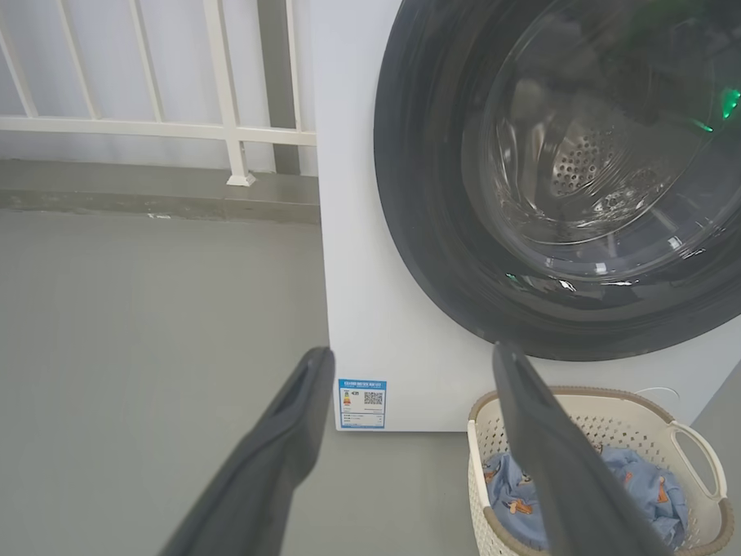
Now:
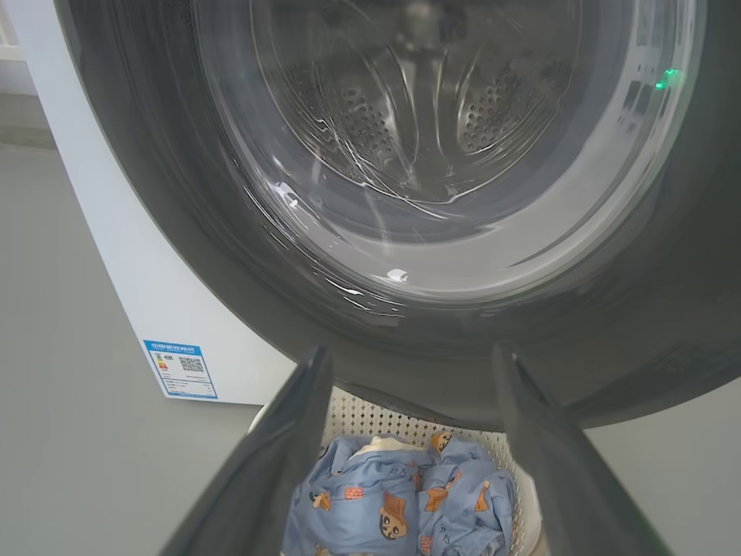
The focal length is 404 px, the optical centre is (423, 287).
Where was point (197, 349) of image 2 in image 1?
[383, 384]
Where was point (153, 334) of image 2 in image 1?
[351, 372]
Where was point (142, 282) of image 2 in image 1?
[354, 327]
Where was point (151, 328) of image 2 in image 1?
[353, 366]
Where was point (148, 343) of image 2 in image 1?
[341, 381]
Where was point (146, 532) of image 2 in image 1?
[361, 552]
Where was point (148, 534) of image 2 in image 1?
[363, 553]
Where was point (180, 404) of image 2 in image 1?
[347, 436]
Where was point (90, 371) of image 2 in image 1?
[254, 413]
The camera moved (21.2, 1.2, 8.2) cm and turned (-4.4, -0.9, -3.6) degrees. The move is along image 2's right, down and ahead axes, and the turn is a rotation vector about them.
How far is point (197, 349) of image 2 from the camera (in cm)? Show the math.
Match in image 1: (383, 384)
Lens distortion: small
Without the rotation = (383, 384) rotated by (4.4, 0.9, 3.6) degrees = (385, 349)
Disparity in x = 385 − 197 = 188 px
Pixels from centre = 385 − 423 = -38 px
Depth = (focal length × move right − pixels from centre × move ahead) ÷ disparity = (404 × 21.2 − (-38) × 8.2) ÷ 188 = (8564.8 − (-311.6)) ÷ 188 = 8876.4 ÷ 188 = 47.2 cm
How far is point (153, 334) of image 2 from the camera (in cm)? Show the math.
Match in image 1: (351, 372)
Lens distortion: small
Without the rotation = (351, 372) rotated by (4.4, 0.9, 3.6) degrees = (354, 335)
Disparity in x = 354 − 153 = 201 px
Pixels from centre = 354 − 423 = -69 px
Depth = (focal length × move right − pixels from centre × move ahead) ÷ disparity = (404 × 21.2 − (-69) × 8.2) ÷ 201 = (8564.8 − (-565.8)) ÷ 201 = 9130.6 ÷ 201 = 45.4 cm
